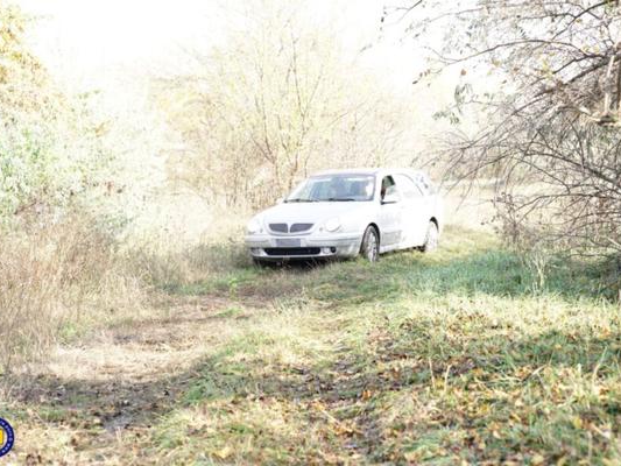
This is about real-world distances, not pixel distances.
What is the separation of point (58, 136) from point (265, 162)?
8437 millimetres

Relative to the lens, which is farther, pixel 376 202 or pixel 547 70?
pixel 376 202

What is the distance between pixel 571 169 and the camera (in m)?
7.30

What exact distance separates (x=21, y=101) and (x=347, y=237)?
6.51 m

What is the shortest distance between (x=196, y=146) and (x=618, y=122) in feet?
56.2

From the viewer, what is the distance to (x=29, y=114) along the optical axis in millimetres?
11302

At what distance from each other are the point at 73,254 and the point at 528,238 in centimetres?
552

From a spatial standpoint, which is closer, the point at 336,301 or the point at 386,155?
the point at 336,301

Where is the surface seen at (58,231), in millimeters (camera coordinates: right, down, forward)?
(-3083, -21, 8355)

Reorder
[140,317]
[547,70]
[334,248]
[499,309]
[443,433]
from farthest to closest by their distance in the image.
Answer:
[334,248], [140,317], [499,309], [547,70], [443,433]

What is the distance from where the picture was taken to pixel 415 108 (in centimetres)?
1951

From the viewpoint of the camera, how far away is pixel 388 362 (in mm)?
5563

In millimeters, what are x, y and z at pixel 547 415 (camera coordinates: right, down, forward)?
(1372, 1058, 3939)

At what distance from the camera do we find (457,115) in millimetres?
7334

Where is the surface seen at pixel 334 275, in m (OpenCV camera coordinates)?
(0.35, 0.61, 9.72)

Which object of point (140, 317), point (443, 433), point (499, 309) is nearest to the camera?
point (443, 433)

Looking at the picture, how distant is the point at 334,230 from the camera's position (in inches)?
411

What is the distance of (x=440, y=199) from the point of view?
13.6m

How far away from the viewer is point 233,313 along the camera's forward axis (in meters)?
8.03

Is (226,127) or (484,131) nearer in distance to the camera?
(484,131)

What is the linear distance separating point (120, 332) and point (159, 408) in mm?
2328

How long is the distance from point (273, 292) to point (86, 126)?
578cm

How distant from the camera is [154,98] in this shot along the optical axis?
78.6 ft
